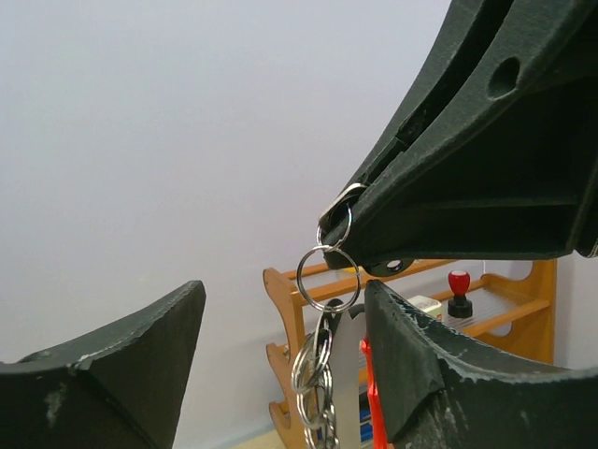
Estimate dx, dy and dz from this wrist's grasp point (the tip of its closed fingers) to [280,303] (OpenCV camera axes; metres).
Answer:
(-0.021, 0.072, 0.316)

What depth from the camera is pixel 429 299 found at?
627 mm

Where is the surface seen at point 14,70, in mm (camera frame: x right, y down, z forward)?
(-365, -198, 454)

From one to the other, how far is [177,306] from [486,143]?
103mm

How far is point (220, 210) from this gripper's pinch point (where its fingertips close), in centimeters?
45.7

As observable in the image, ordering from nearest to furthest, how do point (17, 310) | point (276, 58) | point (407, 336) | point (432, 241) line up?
point (407, 336) < point (432, 241) < point (17, 310) < point (276, 58)

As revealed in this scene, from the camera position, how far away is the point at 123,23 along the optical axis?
1.617 feet

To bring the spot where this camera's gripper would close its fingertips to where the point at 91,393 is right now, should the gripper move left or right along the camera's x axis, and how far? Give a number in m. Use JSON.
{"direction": "left", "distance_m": 0.030}

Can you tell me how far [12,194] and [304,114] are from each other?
0.44m

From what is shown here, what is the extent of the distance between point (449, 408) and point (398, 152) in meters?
0.08

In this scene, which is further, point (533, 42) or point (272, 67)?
point (272, 67)

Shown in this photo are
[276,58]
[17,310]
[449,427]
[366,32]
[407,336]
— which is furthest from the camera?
[366,32]

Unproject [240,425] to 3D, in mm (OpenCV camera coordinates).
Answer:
(-111, 348, 637)

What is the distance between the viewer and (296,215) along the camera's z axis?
2.090 ft

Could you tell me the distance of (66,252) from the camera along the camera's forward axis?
1.664 feet

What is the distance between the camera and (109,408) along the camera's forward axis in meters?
0.07

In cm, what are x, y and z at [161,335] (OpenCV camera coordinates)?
(-3.9, 2.9, 9.8)

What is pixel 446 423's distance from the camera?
6.7 centimetres

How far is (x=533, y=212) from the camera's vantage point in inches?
4.73

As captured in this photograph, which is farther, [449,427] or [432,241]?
[432,241]

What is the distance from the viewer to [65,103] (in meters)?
0.48

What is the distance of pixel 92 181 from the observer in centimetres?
50.9

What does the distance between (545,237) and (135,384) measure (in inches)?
4.98

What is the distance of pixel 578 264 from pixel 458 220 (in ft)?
2.24

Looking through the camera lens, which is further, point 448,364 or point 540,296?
point 540,296

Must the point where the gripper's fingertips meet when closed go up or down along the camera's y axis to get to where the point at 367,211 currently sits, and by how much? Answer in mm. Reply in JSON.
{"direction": "up", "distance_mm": 30}

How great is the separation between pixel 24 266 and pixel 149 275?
159mm
